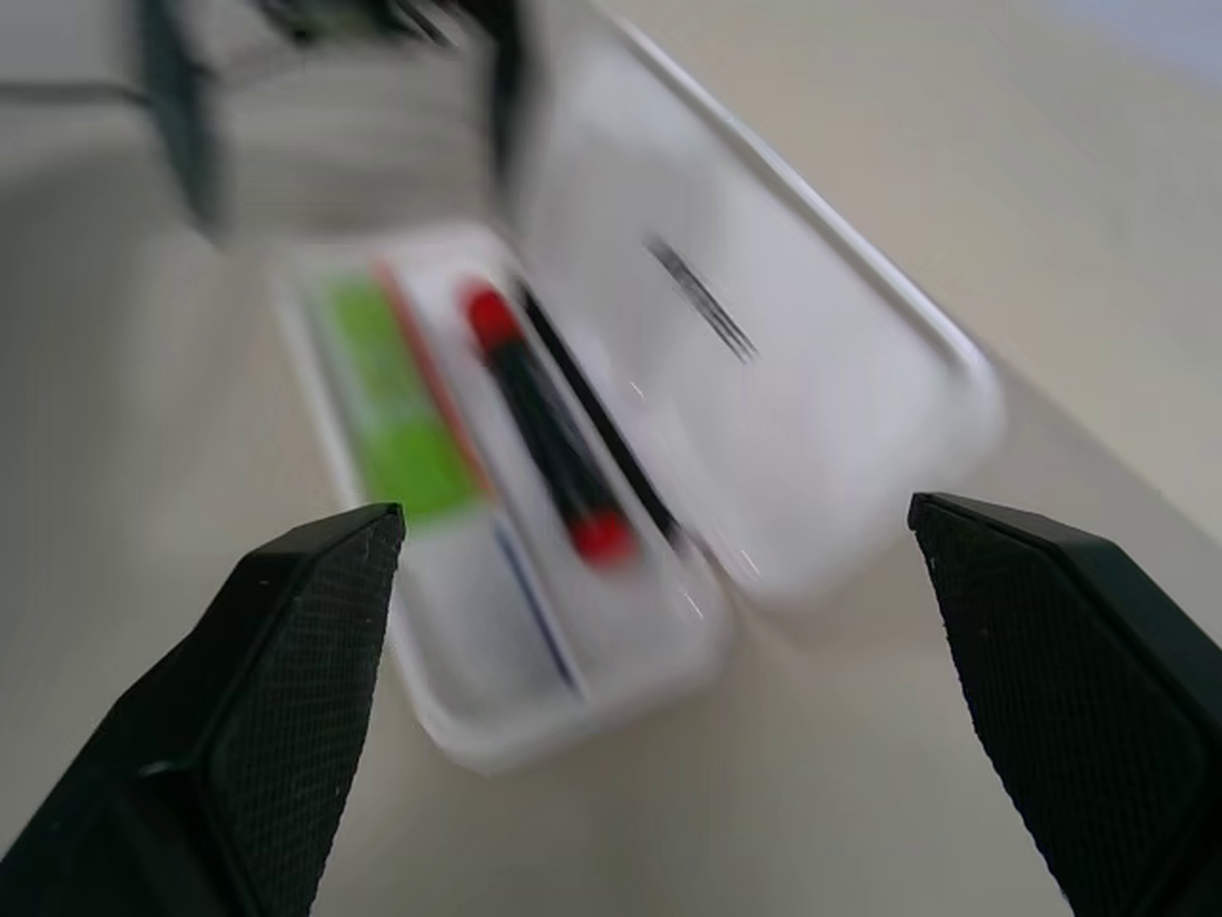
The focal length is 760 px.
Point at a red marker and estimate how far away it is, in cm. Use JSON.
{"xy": [600, 533], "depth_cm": 23.2}
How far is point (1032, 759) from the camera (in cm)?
7.5
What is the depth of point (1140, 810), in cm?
6.1
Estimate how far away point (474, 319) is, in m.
0.279
